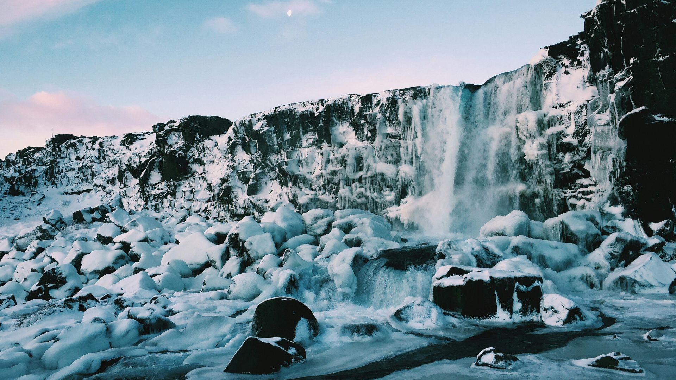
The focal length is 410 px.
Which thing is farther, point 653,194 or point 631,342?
point 653,194

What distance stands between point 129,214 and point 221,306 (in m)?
17.5

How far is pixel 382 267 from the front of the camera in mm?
8812

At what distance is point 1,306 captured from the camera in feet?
29.7

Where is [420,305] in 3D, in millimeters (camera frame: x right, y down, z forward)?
(1349, 1903, 6672)

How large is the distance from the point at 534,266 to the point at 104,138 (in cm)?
3215

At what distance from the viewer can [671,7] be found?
400 inches

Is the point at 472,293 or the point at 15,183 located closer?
the point at 472,293

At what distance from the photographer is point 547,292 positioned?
23.8 feet

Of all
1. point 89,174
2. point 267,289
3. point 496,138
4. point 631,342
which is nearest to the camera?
point 631,342

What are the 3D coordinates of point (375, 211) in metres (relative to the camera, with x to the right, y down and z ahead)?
(1.50, 0.87, 16.16)

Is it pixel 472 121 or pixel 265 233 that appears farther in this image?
pixel 472 121

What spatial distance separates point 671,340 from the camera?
4.80 metres

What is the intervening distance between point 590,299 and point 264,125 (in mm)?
15628

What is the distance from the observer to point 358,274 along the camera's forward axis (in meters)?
9.12

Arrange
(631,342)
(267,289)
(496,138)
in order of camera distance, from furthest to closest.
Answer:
(496,138) → (267,289) → (631,342)

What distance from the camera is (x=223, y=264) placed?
12031 mm

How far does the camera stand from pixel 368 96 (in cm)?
1698

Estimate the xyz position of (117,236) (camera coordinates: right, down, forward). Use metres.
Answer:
(-8.36, 1.75, 15.39)

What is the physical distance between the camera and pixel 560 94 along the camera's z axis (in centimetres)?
1269

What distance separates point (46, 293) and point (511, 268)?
11.0 m

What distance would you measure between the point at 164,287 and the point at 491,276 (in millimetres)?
7963

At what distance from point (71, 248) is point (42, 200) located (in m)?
20.3
